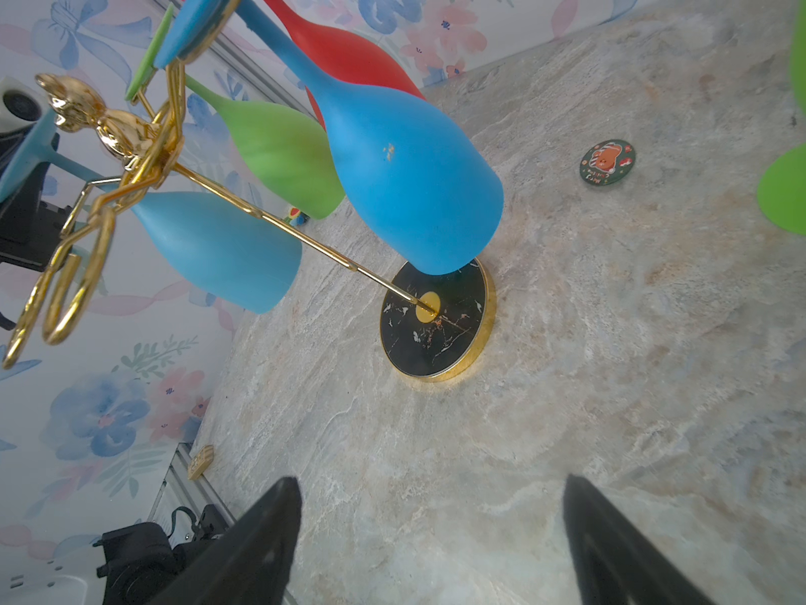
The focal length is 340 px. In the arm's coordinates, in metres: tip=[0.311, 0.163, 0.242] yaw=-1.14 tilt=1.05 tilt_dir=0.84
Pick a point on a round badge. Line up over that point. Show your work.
Round badge: pixel (609, 158)
Spot straight below the gripper: (593, 483)
Offset right in the image: about 0.071 m
Offset up in the image: about 0.270 m
Image right, in the arm's axes = (cos(yaw), sin(yaw)) = (cos(-1.14), sin(-1.14)) = (0.418, -0.909)
Image up, in the arm's axes = (-sin(yaw), cos(yaw)) = (0.909, 0.418)
Move = offset right * image right + offset up * image up = 0.071 * (0.418, -0.909) + 0.270 * (0.909, 0.418) = (0.275, 0.048) m
New position = tip + move = (0.311, 0.163) + (0.275, 0.048) = (0.586, 0.211) m
Length of the move = sqrt(0.275^2 + 0.048^2) = 0.279 m
Already lined up (within 0.02 m)? 0.279 >= 0.02, so no
